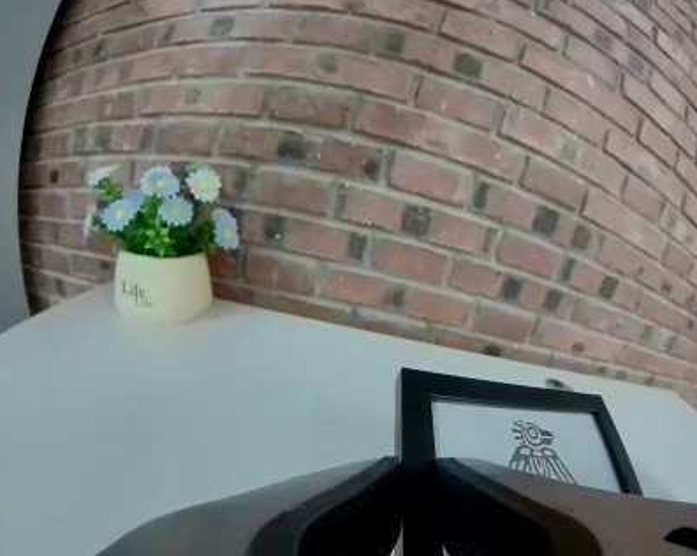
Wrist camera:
The z-distance from the camera to pixel (294,336) is 33.2 centimeters.
Seen from the camera, the flower pot near (164,252) lies at a depth of 27.7 centimeters.
From where the picture was taken, pixel (301,495) is about 6.3 centimeters away.
The photo places pixel (377,484) at a depth of 7.4 centimeters.
Pixel (294,336) lies at a distance from pixel (377,484) of about 26.9 centimeters.
The estimated depth of pixel (469,219) from the camera is 35.1 centimeters.
The photo places pixel (453,224) at a depth of 35.6 centimeters.
